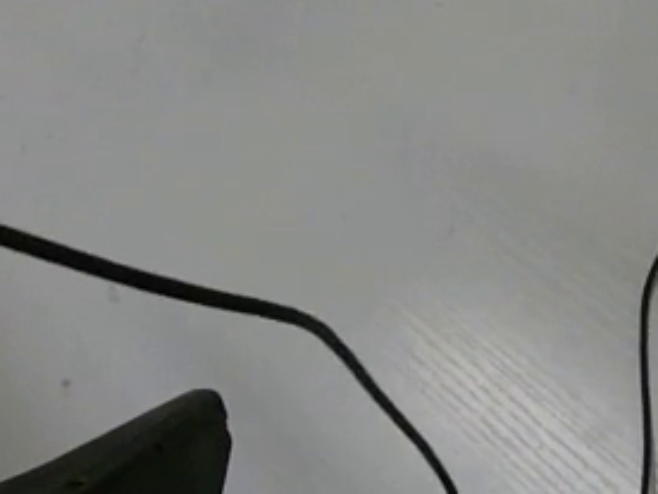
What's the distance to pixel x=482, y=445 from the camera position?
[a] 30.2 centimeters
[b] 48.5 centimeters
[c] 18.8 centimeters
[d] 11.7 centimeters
a
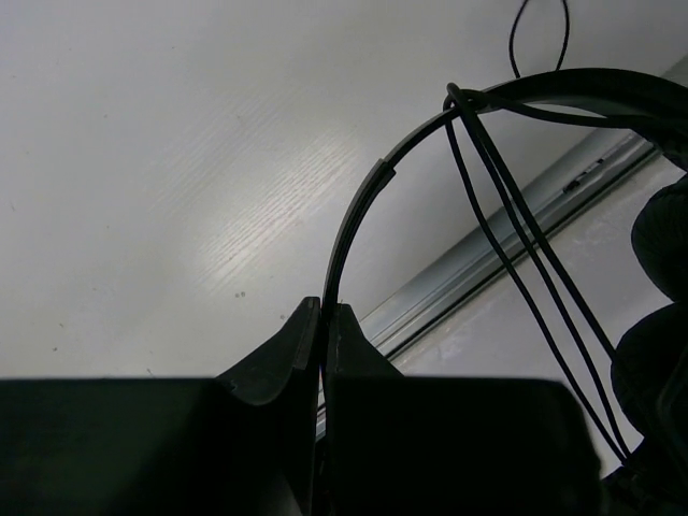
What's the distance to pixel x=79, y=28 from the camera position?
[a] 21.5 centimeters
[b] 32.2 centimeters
b
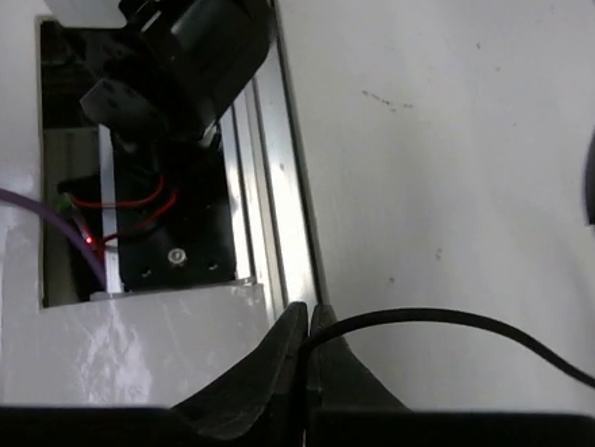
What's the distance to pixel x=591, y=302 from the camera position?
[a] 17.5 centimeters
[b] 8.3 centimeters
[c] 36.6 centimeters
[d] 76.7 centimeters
c
